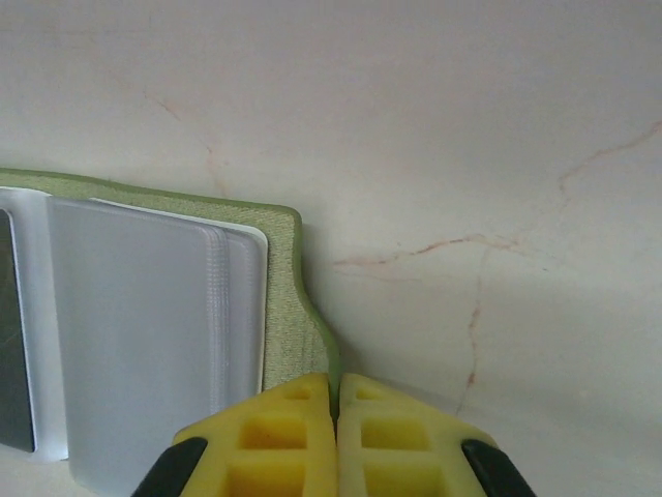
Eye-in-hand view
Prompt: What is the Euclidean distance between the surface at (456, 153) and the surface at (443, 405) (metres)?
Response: Approximately 0.063 metres.

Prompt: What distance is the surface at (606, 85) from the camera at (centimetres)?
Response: Approximately 7.8 centimetres.

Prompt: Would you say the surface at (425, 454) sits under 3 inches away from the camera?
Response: Yes.

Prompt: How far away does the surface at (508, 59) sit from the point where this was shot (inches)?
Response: Approximately 3.2 inches.

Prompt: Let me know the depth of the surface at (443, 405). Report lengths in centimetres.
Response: Approximately 10.4 centimetres.

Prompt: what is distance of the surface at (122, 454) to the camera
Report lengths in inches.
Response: Approximately 4.9 inches.

